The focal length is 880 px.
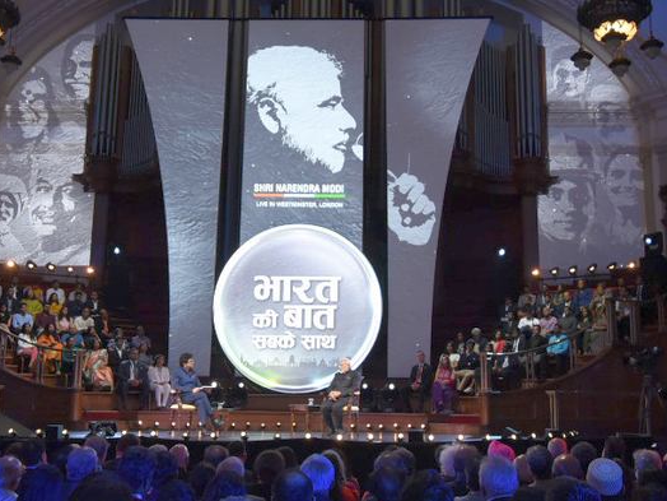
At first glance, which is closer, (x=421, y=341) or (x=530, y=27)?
(x=421, y=341)

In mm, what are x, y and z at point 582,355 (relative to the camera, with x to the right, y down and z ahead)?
(3533, 1483, 12619)

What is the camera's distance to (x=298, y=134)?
14543mm

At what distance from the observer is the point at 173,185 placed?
1462 cm

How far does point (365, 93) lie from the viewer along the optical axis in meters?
14.9

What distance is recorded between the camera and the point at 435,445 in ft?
24.8

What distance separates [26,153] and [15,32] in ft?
8.17

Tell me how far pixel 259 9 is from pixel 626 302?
30.6 feet

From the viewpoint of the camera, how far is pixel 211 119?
14.8m

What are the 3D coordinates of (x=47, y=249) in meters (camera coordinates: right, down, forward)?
(-5.80, -0.03, 17.61)

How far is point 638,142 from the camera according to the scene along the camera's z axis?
1758 centimetres

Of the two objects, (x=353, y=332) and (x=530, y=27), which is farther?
(x=530, y=27)

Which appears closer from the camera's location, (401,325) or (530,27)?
(401,325)

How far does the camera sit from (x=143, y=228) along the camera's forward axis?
1783 centimetres

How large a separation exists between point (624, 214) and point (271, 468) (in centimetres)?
1485

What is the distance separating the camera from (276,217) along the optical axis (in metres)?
14.2

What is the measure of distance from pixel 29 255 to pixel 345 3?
804 cm

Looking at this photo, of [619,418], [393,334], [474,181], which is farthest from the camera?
[474,181]

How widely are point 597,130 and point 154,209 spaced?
9.13 m

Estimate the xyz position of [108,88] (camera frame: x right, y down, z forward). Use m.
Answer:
(-4.52, -3.25, 17.50)

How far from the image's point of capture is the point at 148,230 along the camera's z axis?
58.5ft

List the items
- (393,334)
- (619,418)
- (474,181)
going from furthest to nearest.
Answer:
(474,181)
(393,334)
(619,418)

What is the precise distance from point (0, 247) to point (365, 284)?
318 inches
